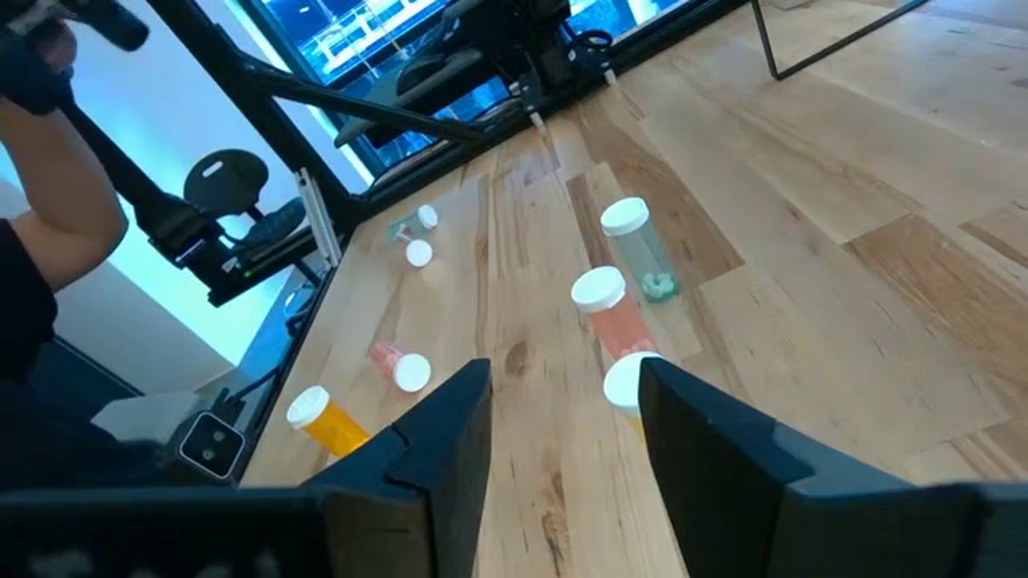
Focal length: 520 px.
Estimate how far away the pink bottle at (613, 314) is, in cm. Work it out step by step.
Physical span ~ 2.1 cm
Endpoints: (593, 324), (634, 305)
Apparent span = sqrt((634 - 593)**2 + (324 - 305)**2) = 45 px
Depth = focal length * physical span / apparent span = 520 * 2.1 / 45 = 24.3 cm
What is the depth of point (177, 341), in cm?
215.3
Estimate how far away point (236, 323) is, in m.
2.31
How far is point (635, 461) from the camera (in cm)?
24.1
